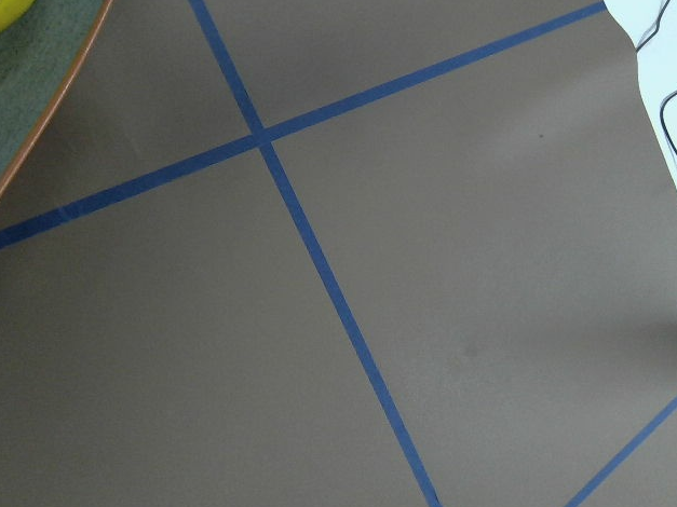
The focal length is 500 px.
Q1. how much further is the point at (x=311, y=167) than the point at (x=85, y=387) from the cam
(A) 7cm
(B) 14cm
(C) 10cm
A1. (A)

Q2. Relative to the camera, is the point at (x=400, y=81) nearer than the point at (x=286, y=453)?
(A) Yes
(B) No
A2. (B)

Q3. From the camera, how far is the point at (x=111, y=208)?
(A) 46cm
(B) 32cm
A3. (B)

